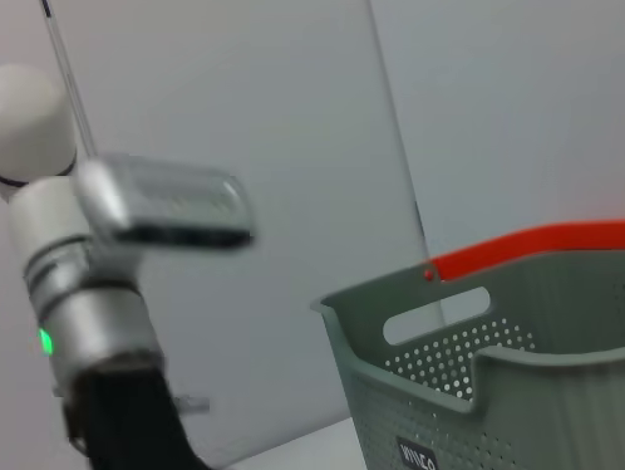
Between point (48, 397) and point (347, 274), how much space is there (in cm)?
35.8

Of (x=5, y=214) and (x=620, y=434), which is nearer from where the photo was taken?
(x=620, y=434)

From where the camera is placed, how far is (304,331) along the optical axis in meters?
0.898

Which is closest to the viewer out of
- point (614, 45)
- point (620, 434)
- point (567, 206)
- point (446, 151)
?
point (620, 434)

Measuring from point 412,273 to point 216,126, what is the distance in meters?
0.318

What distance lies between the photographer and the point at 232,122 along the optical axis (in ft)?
2.864

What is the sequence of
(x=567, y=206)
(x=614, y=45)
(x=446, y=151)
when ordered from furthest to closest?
(x=446, y=151)
(x=567, y=206)
(x=614, y=45)

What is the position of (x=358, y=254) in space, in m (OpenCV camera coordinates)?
(0.056, 0.024, 0.923)

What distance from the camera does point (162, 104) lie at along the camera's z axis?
33.40 inches

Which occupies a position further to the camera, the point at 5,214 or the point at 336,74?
the point at 336,74

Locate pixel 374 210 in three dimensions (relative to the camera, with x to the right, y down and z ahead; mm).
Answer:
(76, -30, 930)

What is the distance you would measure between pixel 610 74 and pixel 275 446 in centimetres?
53.7

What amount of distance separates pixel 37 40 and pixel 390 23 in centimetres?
38.9

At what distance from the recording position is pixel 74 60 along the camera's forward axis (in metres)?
0.820

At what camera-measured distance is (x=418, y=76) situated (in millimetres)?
875

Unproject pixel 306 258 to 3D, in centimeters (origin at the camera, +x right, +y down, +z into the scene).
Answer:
(-0.7, 2.8, 90.1)

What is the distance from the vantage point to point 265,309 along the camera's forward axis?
88.3cm

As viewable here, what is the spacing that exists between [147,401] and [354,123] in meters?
0.542

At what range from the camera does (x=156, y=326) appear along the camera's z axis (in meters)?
0.842

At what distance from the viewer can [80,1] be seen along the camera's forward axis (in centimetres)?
82.2

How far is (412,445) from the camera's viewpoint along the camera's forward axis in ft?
1.580

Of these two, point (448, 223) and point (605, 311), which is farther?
point (448, 223)

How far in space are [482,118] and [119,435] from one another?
515 millimetres
